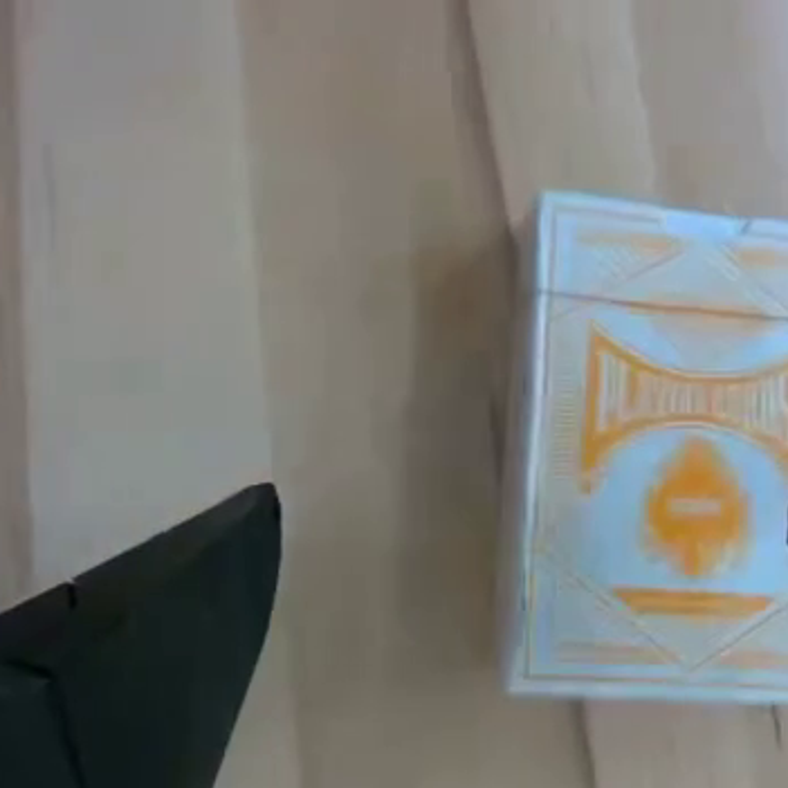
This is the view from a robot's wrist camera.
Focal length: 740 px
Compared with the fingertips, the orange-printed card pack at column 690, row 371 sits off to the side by 2.9 cm right.
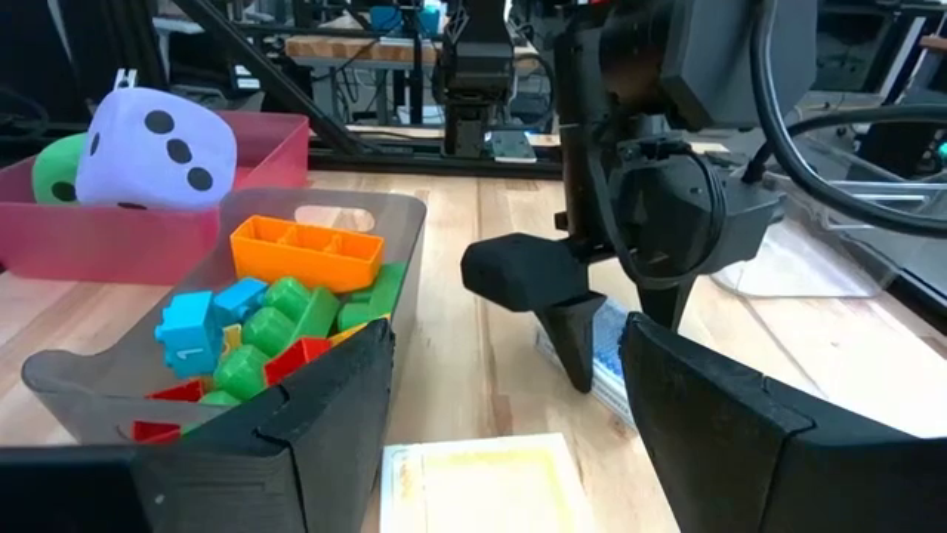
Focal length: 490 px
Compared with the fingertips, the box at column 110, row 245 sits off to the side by 27.0 cm left.
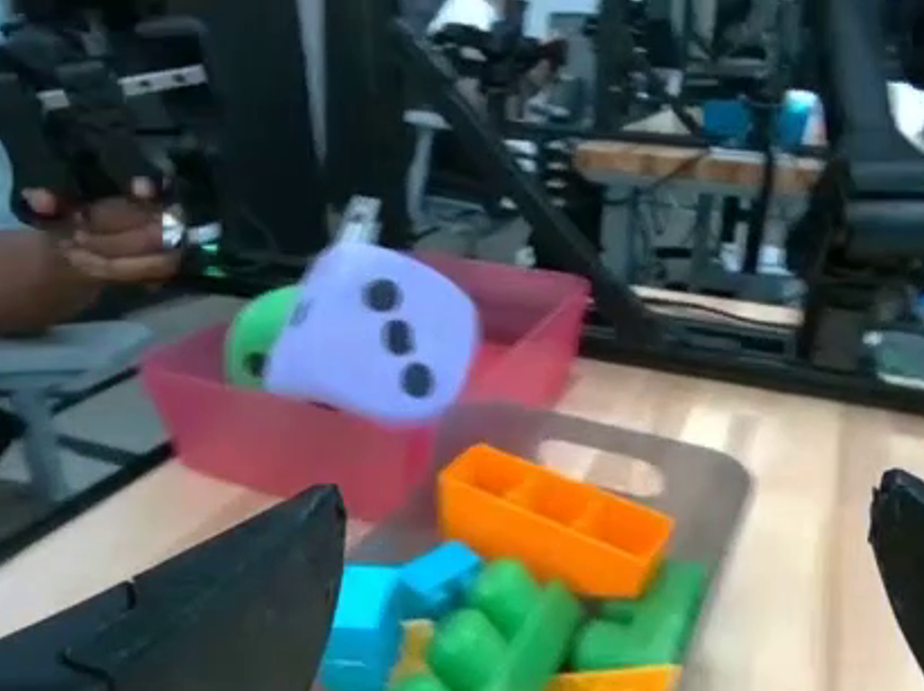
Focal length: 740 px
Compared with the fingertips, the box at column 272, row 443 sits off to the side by 15.8 cm left.
